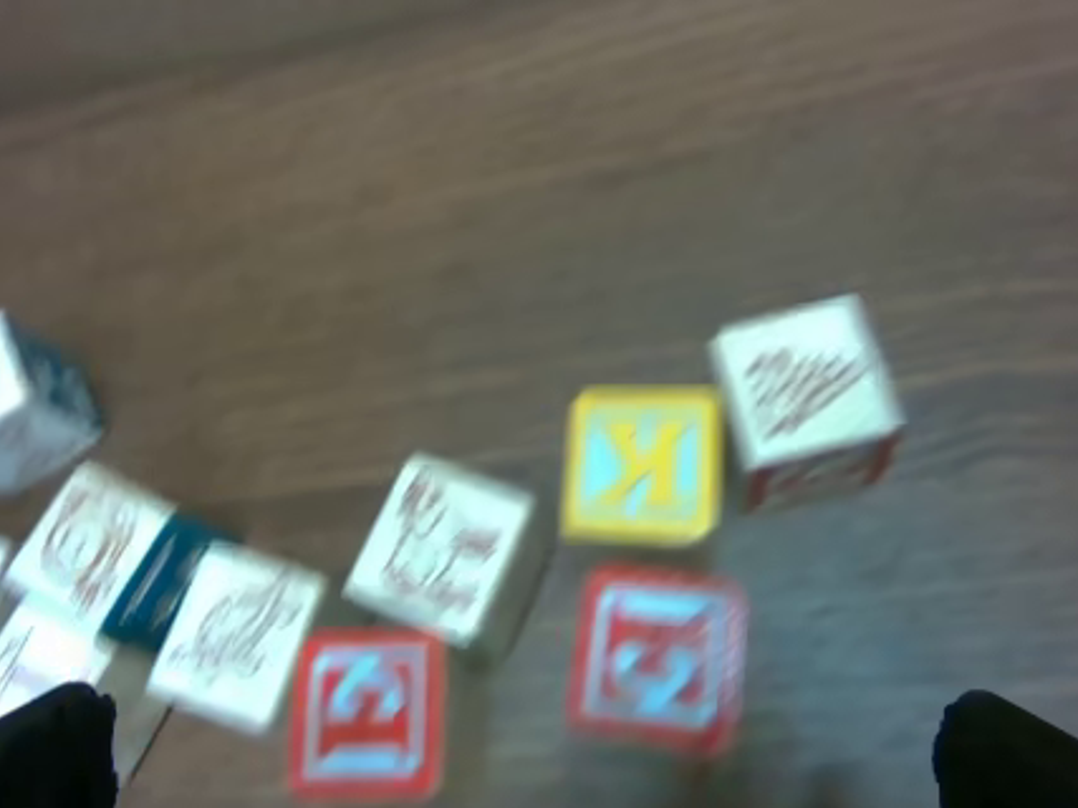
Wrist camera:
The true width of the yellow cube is 3 cm.
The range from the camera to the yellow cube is 16 cm.
